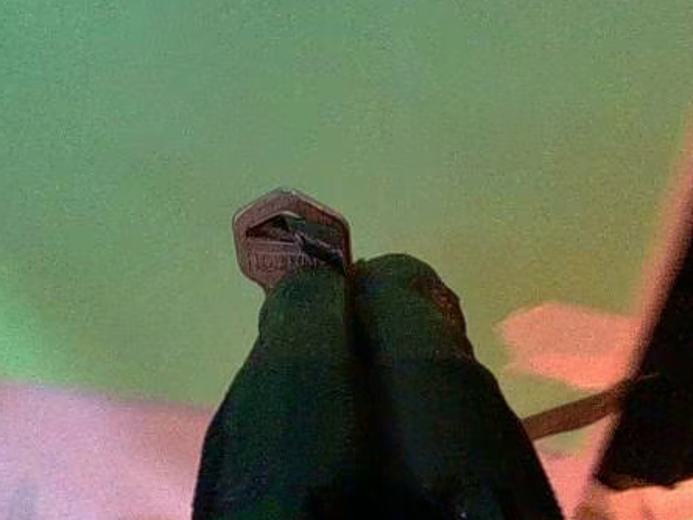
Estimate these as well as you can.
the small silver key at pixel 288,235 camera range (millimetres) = 95
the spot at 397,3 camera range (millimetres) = 154
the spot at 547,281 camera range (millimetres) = 212
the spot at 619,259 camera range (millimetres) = 201
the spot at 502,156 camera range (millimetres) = 182
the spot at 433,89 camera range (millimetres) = 170
